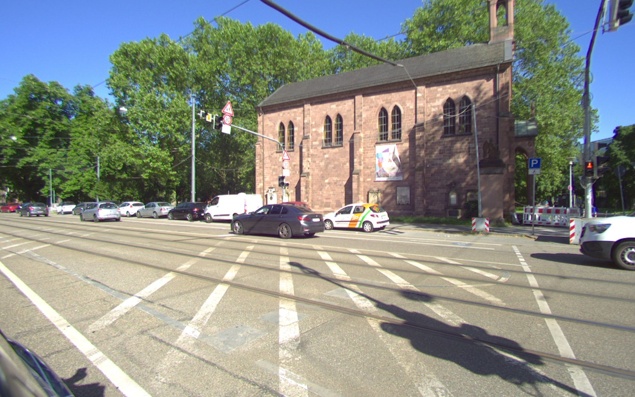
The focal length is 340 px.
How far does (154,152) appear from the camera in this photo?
37809 millimetres

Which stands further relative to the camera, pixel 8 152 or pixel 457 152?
pixel 8 152

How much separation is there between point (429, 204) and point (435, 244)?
10671 mm

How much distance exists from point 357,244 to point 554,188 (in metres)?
44.7

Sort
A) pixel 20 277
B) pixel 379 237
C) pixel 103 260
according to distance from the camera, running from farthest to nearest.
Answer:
pixel 379 237
pixel 103 260
pixel 20 277

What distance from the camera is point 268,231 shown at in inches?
566

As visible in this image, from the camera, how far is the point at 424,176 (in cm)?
2306

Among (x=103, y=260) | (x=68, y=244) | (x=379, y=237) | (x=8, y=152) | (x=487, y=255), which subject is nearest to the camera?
(x=103, y=260)

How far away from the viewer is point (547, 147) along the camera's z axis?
108 ft

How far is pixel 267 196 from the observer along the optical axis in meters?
29.8

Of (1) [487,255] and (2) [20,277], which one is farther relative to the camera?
(1) [487,255]

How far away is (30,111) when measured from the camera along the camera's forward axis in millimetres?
50226

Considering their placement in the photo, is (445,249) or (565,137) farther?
(565,137)

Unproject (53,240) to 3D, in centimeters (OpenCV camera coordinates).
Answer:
(-1097, 170, 1406)

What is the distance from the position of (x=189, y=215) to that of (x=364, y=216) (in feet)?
50.7

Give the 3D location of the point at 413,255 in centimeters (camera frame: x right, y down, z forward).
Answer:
(272, 158, 985)

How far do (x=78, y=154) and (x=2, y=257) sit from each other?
171ft

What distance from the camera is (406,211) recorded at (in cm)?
2413

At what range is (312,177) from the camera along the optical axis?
1099 inches

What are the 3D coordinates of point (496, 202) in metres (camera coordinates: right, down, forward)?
(9.73, 0.22, 18.86)

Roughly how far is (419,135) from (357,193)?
230 inches

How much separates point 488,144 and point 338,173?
35.6 feet

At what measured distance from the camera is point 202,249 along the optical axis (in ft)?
35.9
